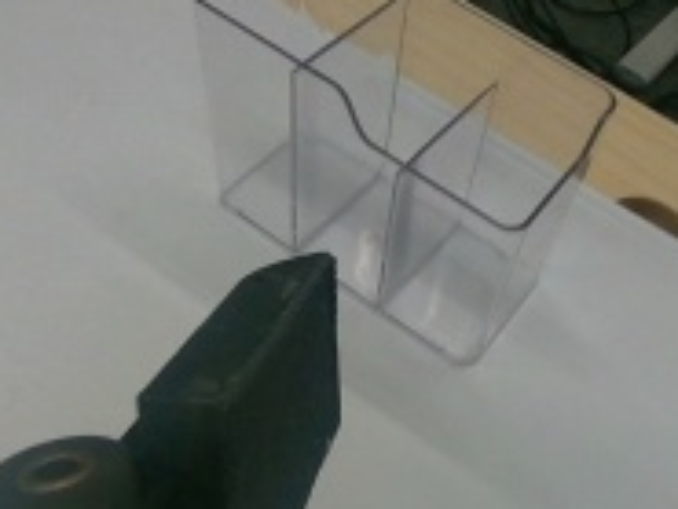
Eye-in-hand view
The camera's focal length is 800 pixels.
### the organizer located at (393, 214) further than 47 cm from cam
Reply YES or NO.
NO

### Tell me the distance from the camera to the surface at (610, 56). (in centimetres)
142.4 cm

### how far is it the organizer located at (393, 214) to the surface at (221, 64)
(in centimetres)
7.5 cm

